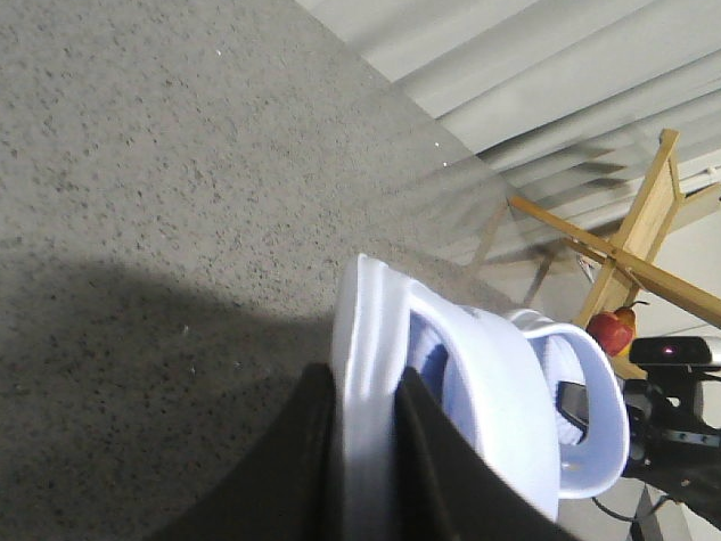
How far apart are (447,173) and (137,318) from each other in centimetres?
53.7

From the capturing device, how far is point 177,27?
1.056 feet

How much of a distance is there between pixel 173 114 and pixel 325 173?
14.8 centimetres

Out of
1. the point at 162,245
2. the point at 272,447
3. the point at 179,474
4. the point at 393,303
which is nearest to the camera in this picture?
the point at 272,447

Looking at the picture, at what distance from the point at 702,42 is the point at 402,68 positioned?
412 mm

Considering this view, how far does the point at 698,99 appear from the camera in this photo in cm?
87.0

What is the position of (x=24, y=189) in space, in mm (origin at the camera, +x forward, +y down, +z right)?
(213, -31, -127)

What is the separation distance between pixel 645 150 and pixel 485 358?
3.348 ft

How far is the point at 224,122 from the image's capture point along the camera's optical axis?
1.099 ft

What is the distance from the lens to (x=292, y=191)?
0.376 m

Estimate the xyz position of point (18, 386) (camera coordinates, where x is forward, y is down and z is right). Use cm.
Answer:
(19.1, 3.9, -11.4)

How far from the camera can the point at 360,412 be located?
0.322ft

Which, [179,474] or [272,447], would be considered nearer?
[272,447]

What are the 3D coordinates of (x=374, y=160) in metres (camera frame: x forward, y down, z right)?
(0.518, -0.103, 0.013)

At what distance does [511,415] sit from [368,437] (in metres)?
0.054

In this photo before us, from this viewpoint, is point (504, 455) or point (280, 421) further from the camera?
point (504, 455)

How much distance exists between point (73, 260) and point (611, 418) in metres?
0.227

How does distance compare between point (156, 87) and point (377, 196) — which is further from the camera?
point (377, 196)

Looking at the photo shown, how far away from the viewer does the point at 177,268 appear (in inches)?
10.54

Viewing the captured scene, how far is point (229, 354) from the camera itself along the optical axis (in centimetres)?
28.0

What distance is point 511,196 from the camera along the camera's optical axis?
1.008 metres

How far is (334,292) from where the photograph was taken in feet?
1.251

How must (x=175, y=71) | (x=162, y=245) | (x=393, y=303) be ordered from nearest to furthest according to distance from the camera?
1. (x=393, y=303)
2. (x=162, y=245)
3. (x=175, y=71)
